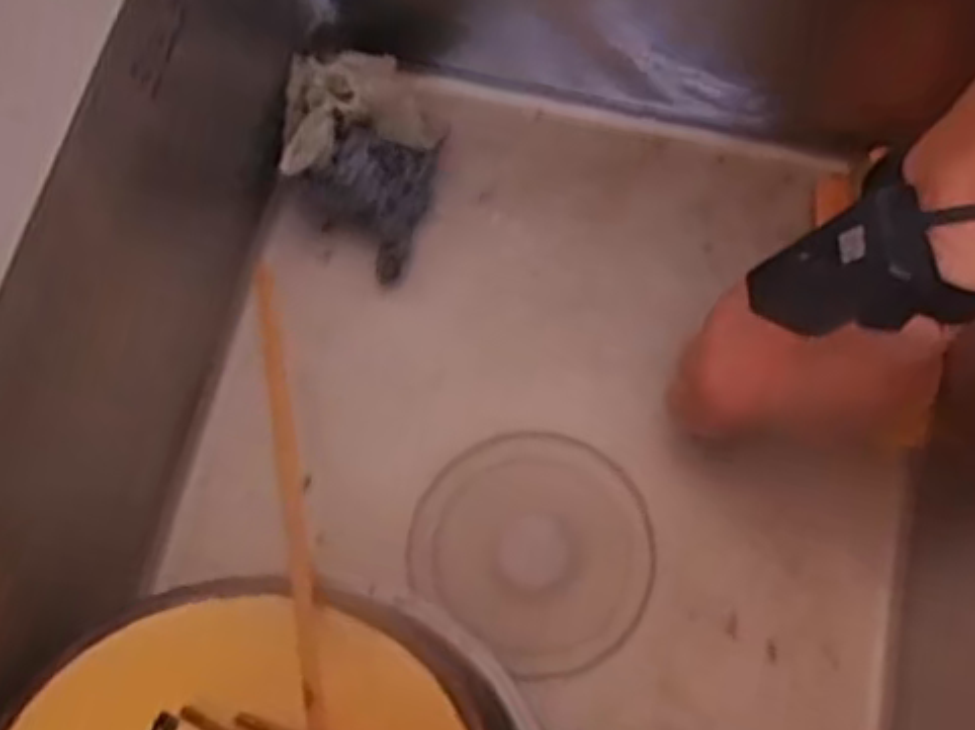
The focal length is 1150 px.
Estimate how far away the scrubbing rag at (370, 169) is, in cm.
56.9
